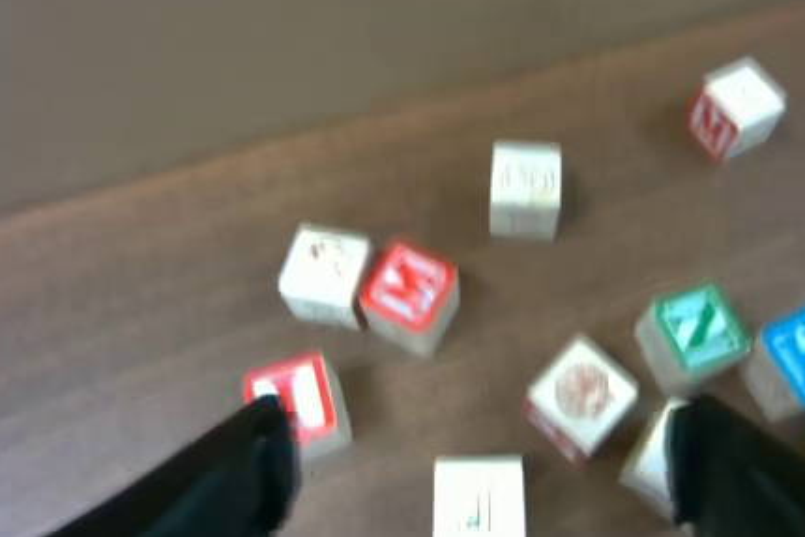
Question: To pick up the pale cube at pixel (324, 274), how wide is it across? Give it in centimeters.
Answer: About 3.2 cm.

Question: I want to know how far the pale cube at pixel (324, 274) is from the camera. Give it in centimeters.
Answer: About 24.3 cm.

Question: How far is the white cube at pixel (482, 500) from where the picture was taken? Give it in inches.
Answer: About 7.9 in.

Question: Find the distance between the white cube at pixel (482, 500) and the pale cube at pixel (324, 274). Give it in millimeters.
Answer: About 104 mm.

